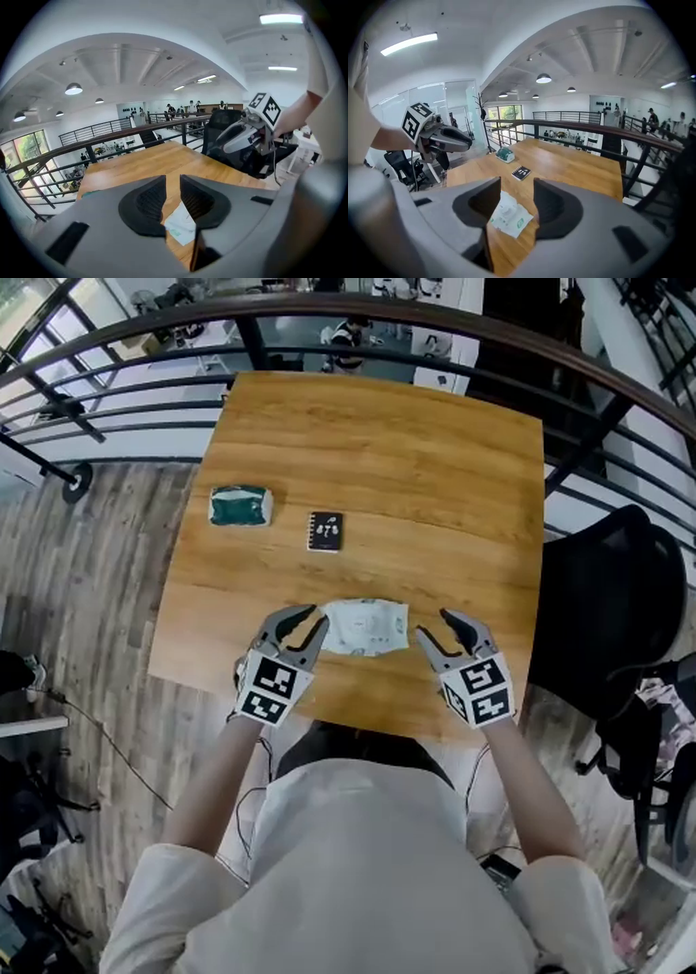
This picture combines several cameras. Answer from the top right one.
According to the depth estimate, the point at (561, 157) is 0.59 m from the camera.
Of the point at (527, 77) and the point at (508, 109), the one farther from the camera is the point at (508, 109).
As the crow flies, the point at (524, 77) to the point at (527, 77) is 0.17 m.
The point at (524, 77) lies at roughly 4.32 m from the camera.
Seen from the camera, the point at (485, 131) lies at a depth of 2.16 m.
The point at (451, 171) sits 0.52 m from the camera.
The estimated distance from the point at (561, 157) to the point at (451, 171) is 0.90 m.
